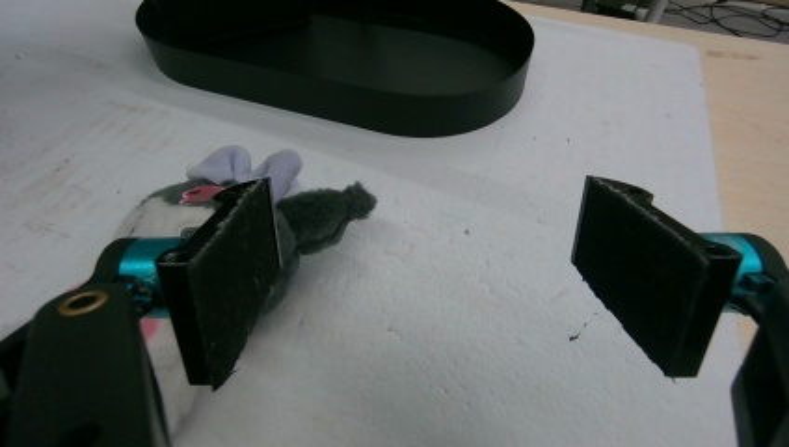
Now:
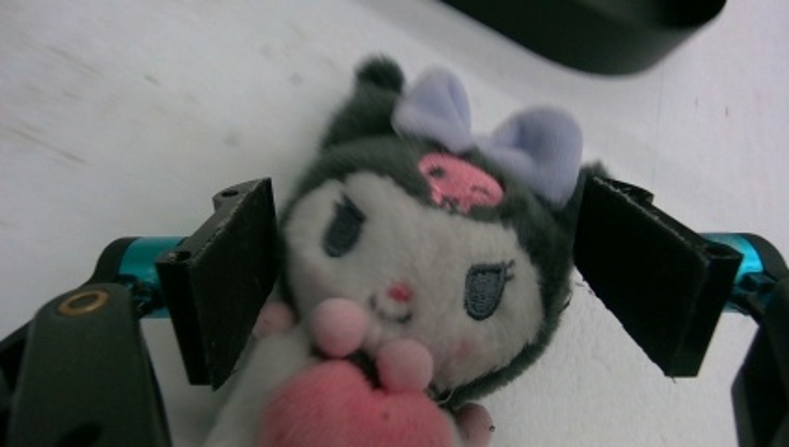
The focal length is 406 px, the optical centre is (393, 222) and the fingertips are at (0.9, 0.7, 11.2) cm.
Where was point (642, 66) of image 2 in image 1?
[483, 123]
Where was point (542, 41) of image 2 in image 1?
[384, 123]
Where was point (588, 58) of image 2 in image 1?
[430, 127]
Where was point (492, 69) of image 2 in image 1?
[343, 148]
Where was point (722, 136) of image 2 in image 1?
[560, 158]
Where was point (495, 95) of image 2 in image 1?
[344, 164]
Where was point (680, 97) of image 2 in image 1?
[518, 138]
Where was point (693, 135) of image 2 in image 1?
[527, 162]
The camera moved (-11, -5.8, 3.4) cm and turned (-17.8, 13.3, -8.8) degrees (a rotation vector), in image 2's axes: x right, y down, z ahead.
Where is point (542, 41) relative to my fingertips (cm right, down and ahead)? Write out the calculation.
Same point in image 1: (384, 123)
Lens distortion: small
With the camera's turn undone = (384, 123) rotated by (17.8, -13.3, 8.8) degrees = (308, -41)
Shift in x = 308 − 542 = -234 px
Pixels from centre = 308 − 393 = -85 px
Depth = (focal length × move right − pixels from centre × move ahead) / shift = (406 × (-11) − (-85) × 3.4) / (-234) = (-4466 − (-289)) / (-234) = -4177 / (-234) = 17.9 cm
Right of the camera = (x − centre x) × depth / focal length = (542 − 393) × 17.9 / 406 = 6.6 cm
Down from the camera = (y − centre y) × depth / focal length = (41 − 222) × 17.9 / 406 = -8.0 cm
Offset = (right, down, depth) − fingertips = (6.6, -8.0, 17.9) − (0.9, 0.7, 11.2) = (5.7, -8.7, 6.7) cm
Is that point where the fingertips would close? no
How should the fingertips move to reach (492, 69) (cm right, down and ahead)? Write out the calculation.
Same point in image 1: (343, 148)
Lens distortion: small
With the camera's turn undone = (343, 148) rotated by (17.8, -13.3, 8.8) degrees = (255, -21)
Shift in x = 255 − 492 = -237 px
Pixels from centre = 255 − 393 = -138 px
Depth = (focal length × move right − pixels from centre × move ahead) / shift = (406 × (-11) − (-138) × 3.4) / (-237) = (-4466 − (-469.2)) / (-237) = -3996.8 / (-237) = 16.9 cm
Right of the camera = (x − centre x) × depth / focal length = (492 − 393) × 16.9 / 406 = 4.1 cm
Down from the camera = (y − centre y) × depth / focal length = (69 − 222) × 16.9 / 406 = -6.4 cm
Offset = (right, down, depth) − fingertips = (4.1, -6.4, 16.9) − (0.9, 0.7, 11.2) = (3.2, -7.1, 5.7) cm
Is that point where the fingertips would close? no
